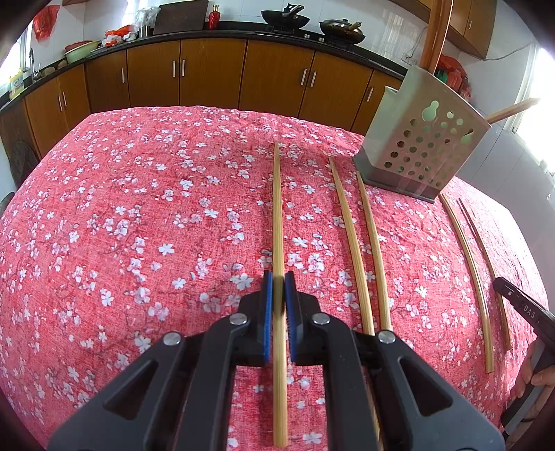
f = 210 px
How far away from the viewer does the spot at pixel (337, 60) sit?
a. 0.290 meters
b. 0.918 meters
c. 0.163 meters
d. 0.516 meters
b.
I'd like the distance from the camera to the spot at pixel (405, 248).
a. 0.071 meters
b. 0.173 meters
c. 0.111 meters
b.
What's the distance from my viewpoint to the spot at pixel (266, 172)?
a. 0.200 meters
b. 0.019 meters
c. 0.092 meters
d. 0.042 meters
a.
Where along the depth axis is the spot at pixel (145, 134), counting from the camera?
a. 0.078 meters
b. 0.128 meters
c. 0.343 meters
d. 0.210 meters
d.
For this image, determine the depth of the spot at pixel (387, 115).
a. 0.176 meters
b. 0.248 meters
a.
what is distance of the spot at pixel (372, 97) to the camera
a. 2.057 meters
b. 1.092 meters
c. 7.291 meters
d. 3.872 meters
b.
